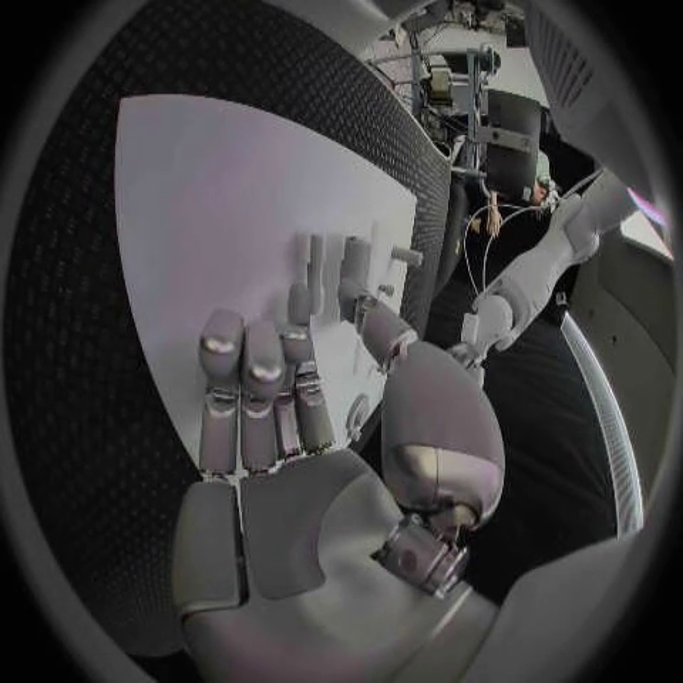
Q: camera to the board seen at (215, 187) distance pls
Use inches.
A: 3.1 in
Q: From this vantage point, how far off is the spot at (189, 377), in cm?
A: 9.7 cm
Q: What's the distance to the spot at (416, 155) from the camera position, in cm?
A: 25.4 cm
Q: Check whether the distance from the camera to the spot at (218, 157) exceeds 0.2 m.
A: No
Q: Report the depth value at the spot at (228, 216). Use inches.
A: 3.5 in
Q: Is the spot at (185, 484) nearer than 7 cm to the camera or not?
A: No
